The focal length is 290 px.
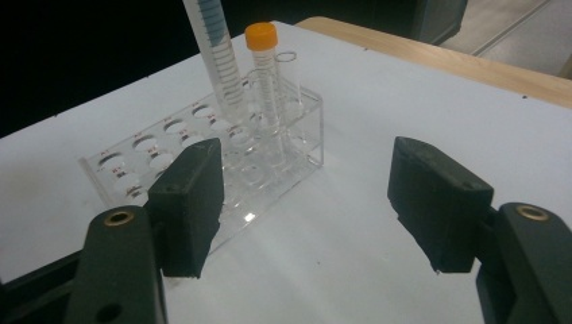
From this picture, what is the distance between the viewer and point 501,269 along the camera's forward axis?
0.063 m

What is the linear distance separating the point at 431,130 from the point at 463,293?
15.7 centimetres

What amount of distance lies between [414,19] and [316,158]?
1.337 meters

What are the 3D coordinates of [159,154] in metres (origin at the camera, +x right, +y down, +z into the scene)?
(-0.084, -0.005, 0.196)

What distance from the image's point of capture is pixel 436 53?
43.1 cm

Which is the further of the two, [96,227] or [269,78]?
[269,78]

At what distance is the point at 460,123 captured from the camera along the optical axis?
0.287 m

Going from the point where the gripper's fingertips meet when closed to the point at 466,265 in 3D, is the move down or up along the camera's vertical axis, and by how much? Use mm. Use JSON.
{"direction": "down", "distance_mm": 20}

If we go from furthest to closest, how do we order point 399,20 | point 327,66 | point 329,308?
point 399,20 > point 327,66 > point 329,308

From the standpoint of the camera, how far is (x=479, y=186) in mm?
69

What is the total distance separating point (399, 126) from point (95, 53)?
56.6cm

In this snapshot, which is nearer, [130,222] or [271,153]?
[130,222]

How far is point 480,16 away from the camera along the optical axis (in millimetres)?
2073

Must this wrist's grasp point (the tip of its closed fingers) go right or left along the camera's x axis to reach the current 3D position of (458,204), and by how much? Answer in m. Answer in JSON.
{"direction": "right", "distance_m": 0.032}

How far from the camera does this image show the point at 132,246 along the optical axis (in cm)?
6.2

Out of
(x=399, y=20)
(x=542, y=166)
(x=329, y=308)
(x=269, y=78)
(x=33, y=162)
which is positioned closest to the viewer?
(x=329, y=308)

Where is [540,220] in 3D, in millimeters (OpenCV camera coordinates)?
(56, 13, 64)

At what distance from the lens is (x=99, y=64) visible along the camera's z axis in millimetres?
562

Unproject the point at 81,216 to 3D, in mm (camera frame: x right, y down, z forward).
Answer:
(-175, 47, 249)

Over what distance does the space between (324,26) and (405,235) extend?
447 millimetres

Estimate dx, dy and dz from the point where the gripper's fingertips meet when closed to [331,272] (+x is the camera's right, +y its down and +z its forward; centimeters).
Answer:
(2.2, 6.7, 8.4)

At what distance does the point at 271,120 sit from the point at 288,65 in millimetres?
39

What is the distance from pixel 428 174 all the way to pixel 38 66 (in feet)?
2.110

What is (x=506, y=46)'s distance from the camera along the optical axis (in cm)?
175.4

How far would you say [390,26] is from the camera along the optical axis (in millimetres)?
1322

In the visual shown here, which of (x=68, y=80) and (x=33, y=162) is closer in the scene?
(x=33, y=162)

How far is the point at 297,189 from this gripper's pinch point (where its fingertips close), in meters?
0.137
